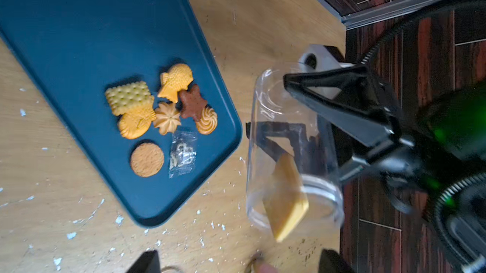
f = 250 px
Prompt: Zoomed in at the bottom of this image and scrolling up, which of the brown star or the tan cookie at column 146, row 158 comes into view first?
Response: The tan cookie.

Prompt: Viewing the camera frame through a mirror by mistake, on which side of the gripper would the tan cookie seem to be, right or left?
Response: Right.

